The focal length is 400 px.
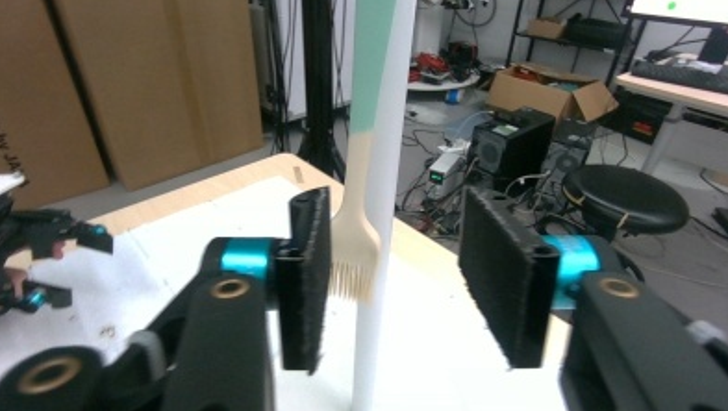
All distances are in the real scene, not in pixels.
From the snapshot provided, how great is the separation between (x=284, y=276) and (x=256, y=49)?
93.75 inches

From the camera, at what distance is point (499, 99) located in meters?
2.467

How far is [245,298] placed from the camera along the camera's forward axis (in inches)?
2.53

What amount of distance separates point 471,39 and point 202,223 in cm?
315.5

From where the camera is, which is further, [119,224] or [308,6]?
[308,6]

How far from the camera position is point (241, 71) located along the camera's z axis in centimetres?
202.5

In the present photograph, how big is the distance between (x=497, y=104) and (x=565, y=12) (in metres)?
0.876

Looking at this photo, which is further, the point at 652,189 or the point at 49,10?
the point at 49,10

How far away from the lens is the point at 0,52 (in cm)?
145.5

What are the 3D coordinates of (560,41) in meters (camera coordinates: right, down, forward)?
(1.259, -1.053, 2.595)

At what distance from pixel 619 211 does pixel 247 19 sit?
1770 millimetres

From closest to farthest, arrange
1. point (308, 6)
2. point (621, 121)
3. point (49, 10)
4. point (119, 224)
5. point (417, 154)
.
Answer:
1. point (119, 224)
2. point (308, 6)
3. point (49, 10)
4. point (417, 154)
5. point (621, 121)

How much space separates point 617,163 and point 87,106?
2571 millimetres

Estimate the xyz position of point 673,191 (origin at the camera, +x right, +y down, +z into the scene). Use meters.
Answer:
(0.824, -0.037, 1.083)

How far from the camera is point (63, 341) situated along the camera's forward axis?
0.428 m

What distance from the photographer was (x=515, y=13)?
9.539 ft

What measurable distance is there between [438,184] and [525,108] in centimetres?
51.7

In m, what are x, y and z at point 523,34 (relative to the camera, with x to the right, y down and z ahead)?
(1.081, -1.166, 2.746)

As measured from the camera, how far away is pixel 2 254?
0.380 m

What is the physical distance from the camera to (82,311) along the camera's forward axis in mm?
462

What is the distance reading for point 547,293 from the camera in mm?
73

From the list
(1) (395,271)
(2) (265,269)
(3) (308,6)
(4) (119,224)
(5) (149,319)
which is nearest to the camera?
(2) (265,269)

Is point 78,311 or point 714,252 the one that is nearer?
point 78,311
